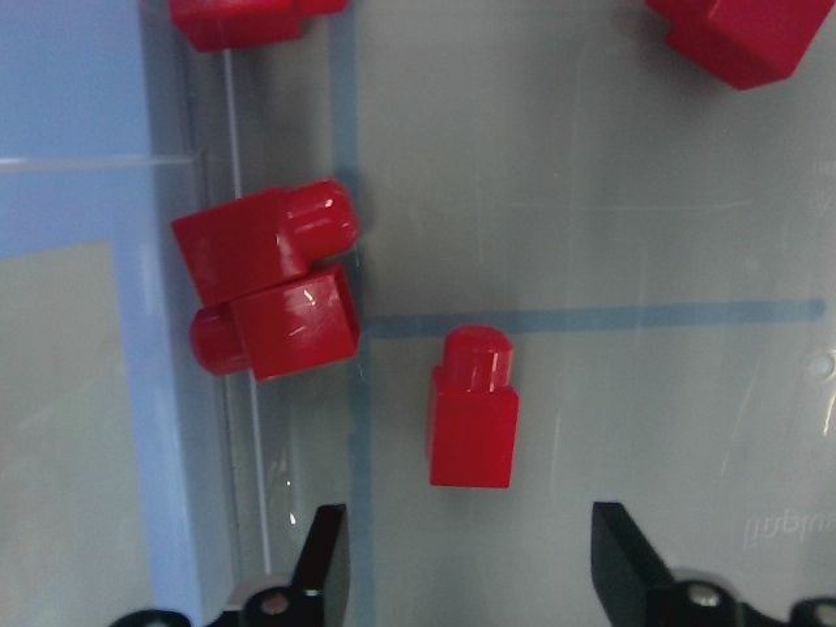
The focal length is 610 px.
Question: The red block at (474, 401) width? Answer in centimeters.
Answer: Approximately 3.2 cm

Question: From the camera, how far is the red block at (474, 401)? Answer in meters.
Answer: Approximately 0.220 m

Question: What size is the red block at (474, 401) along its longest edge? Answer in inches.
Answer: Approximately 2.3 in

